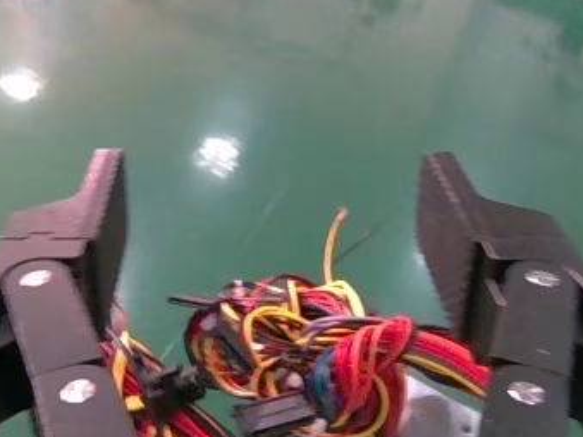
Compute the depth of the surface at (x=239, y=145) in camera coordinates. Measure in m. No need to be exact. Number only.
=> 2.4
Tell me the distance from the viewpoint to the surface at (x=358, y=169). Measure in m. No need to be exact. Number only.
=> 2.4
Give the 3D distance separating the surface at (x=88, y=12) and the surface at (x=177, y=150). Measure in m. No need to be exact. Number only.
=> 0.9
Work out how far the surface at (x=169, y=181) is from the camera's viewpoint. Measure in m. No need to be exact. Number only.
=> 2.1
Say whether the surface at (x=177, y=150) sits closer to the lens than the surface at (x=88, y=12) does.
=> Yep
Estimate the distance that separates the surface at (x=169, y=181) and the surface at (x=358, y=169). Measure in m. No need to be exact. Number only.
=> 0.6
How far away from the viewer does the surface at (x=226, y=200) sit in m? No need to be exact. Number only.
=> 2.1
